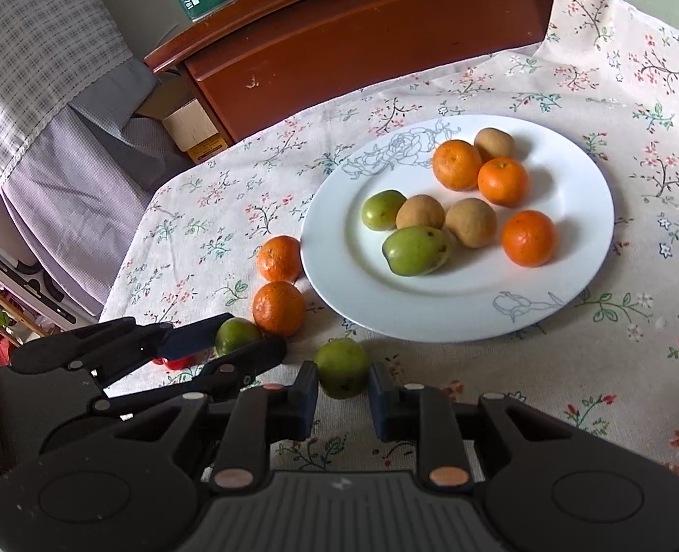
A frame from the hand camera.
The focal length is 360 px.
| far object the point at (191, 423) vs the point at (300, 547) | the point at (191, 423) |
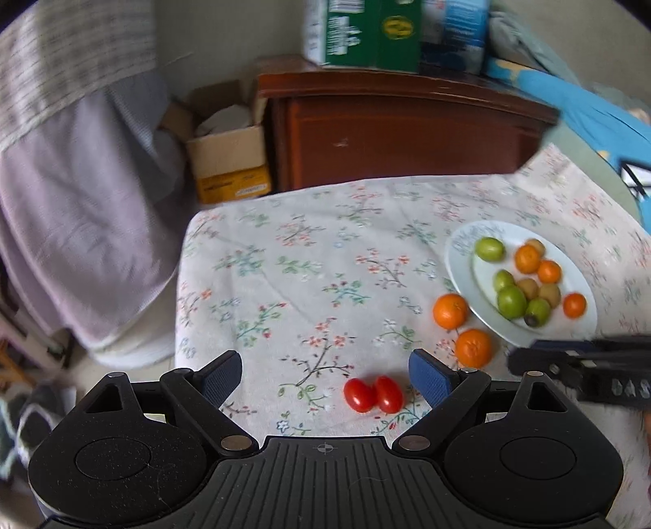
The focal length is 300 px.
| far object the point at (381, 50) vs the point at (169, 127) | the point at (169, 127) |
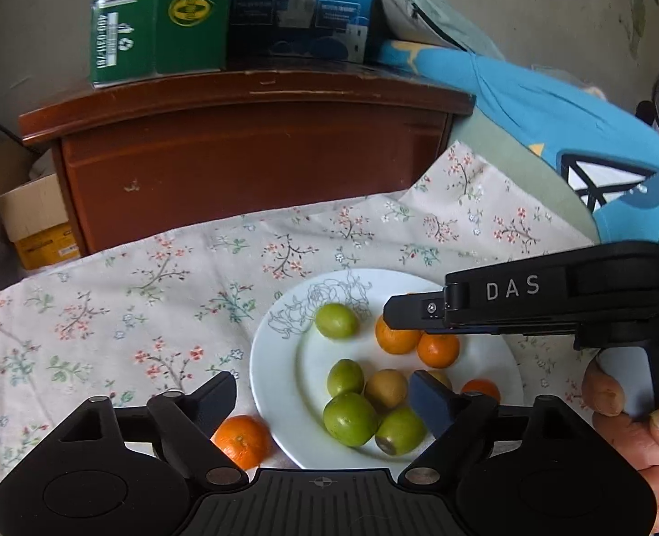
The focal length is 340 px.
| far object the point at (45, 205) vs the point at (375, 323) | the point at (45, 205) |
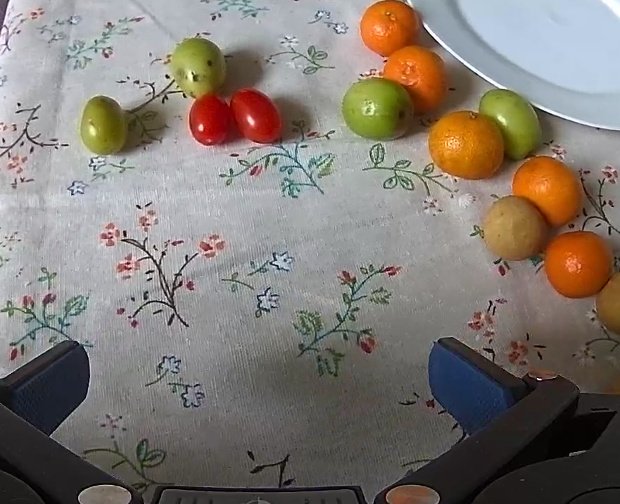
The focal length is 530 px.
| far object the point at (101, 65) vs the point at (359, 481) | the point at (101, 65) |
